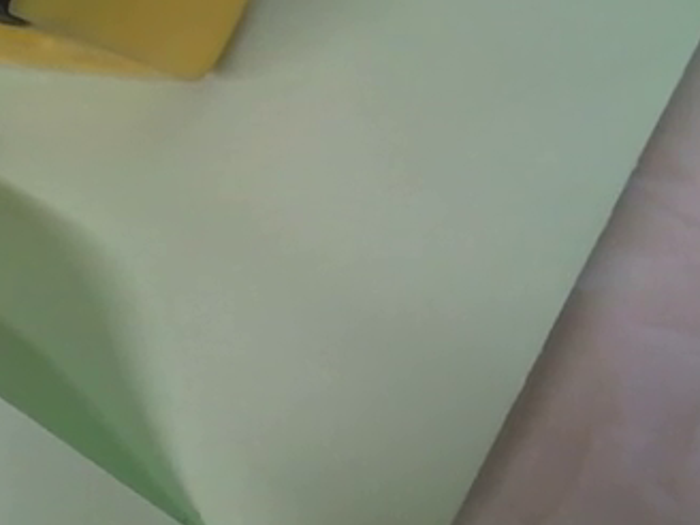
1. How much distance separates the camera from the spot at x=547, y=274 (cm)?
9.9
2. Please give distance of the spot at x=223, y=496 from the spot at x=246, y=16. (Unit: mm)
62
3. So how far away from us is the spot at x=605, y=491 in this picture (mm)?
93
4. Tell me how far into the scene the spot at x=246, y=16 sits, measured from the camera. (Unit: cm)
11.2
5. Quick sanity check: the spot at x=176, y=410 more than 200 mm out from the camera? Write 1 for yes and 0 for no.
0
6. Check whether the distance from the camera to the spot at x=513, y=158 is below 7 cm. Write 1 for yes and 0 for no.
0
